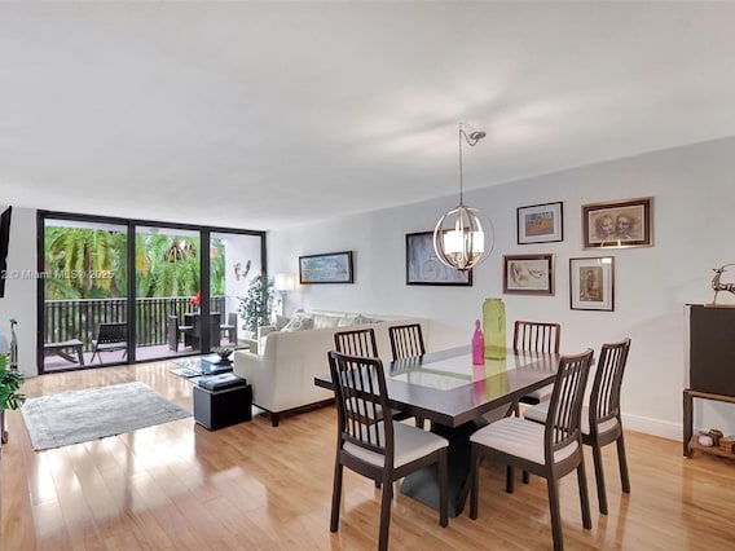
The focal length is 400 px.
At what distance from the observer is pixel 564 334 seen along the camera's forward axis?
398 centimetres

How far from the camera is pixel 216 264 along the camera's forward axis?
7.43 meters

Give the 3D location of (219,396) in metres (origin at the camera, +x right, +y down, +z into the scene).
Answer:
(-1.35, 1.10, 3.64)

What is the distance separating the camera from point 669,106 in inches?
99.8

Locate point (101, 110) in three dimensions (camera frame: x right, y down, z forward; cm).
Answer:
(-161, -99, 242)

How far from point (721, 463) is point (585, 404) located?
3.08ft

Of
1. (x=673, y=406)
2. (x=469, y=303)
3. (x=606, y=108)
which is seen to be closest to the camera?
(x=606, y=108)

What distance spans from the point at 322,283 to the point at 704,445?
5.15 m

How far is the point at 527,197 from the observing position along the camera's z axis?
14.0 feet

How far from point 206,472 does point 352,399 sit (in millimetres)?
1457

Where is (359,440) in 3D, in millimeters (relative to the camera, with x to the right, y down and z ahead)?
(-47, 880, 2156)

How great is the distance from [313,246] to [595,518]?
219 inches

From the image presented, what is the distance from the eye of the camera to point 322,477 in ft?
9.17

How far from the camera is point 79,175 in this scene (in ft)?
12.6

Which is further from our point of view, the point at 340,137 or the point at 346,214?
the point at 346,214

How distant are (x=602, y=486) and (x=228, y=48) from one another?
9.98 feet

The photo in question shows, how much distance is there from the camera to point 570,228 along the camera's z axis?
12.9 ft

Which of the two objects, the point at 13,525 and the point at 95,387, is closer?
the point at 13,525

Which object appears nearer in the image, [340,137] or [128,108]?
[128,108]

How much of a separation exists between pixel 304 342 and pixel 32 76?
110 inches

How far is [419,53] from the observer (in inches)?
73.9

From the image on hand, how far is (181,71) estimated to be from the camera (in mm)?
2007

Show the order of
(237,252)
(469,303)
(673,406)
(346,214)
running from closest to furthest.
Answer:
1. (673,406)
2. (469,303)
3. (346,214)
4. (237,252)
